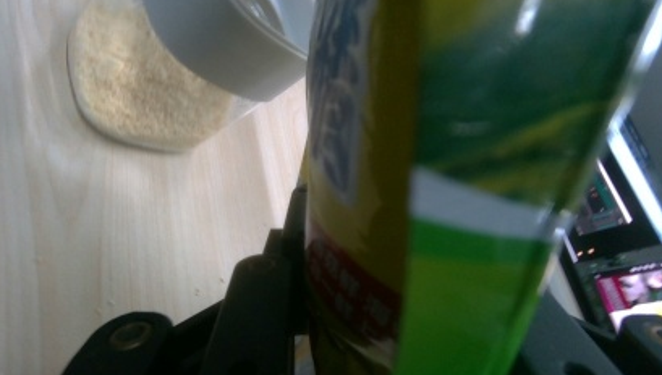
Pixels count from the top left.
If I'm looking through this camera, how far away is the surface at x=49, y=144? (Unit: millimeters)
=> 149 mm
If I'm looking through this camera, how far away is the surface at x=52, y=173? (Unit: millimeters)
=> 147 mm
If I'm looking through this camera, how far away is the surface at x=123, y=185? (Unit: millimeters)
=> 170 mm
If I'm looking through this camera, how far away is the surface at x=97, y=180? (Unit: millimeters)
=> 160 mm
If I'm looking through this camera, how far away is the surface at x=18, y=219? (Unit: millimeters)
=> 132 mm
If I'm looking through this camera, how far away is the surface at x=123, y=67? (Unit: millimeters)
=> 156 mm
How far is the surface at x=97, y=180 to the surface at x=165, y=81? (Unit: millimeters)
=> 55 mm
